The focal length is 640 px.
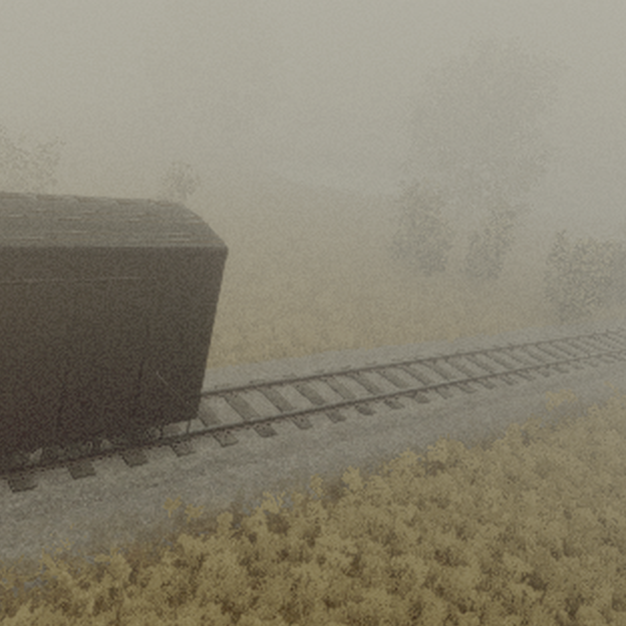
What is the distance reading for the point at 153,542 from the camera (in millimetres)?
12867

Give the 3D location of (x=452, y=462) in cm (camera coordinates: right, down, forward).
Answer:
(358, 363, 1683)

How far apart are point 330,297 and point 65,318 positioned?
53.3 ft

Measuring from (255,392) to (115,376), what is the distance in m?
5.85

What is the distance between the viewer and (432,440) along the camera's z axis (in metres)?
17.6

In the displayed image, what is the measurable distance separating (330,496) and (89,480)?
4.96 m

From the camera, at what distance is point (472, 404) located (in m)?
19.7

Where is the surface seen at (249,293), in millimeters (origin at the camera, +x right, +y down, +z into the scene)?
(-2398, -910, 25933)

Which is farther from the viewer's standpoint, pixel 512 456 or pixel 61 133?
pixel 61 133

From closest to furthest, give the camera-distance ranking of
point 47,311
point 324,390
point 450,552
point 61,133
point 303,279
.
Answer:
point 47,311
point 450,552
point 324,390
point 303,279
point 61,133

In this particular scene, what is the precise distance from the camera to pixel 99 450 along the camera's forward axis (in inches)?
537

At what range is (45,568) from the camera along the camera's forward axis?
39.0 feet

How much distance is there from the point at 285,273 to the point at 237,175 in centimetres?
2388

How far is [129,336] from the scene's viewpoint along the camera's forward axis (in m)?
12.3

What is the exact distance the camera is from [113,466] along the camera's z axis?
45.9 feet

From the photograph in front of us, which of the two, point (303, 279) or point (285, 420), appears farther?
point (303, 279)

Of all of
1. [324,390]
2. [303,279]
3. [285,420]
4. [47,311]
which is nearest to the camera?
[47,311]

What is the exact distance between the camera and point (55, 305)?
11237 millimetres

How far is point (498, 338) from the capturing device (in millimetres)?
25881

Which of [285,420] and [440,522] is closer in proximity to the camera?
[440,522]
